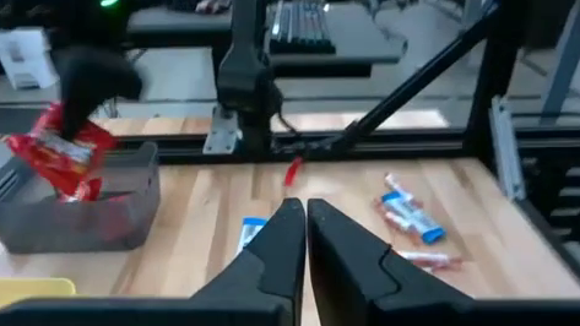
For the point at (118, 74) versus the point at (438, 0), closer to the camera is the point at (118, 74).
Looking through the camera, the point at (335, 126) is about 74.2 cm away.
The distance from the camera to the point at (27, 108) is 293.0 cm.
